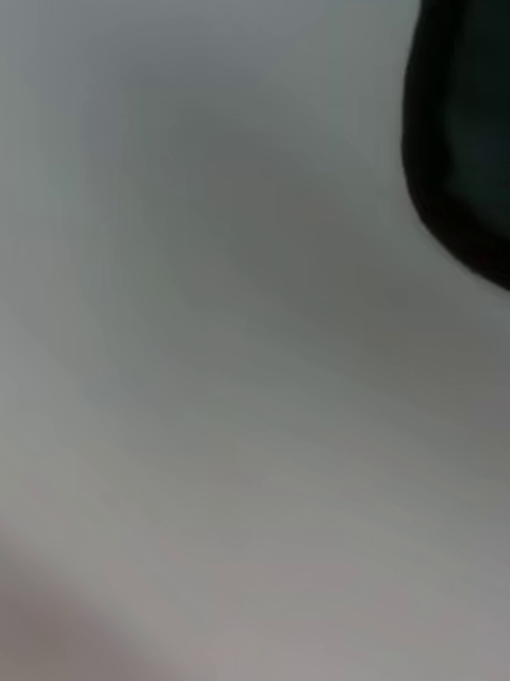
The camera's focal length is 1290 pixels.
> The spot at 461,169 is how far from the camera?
0.25m
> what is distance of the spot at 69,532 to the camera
0.27m
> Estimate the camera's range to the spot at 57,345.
0.27m
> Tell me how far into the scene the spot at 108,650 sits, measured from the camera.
0.27m
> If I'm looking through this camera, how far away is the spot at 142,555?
0.27m
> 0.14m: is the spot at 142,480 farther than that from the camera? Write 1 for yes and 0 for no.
1
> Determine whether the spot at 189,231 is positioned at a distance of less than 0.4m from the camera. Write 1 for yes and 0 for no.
1
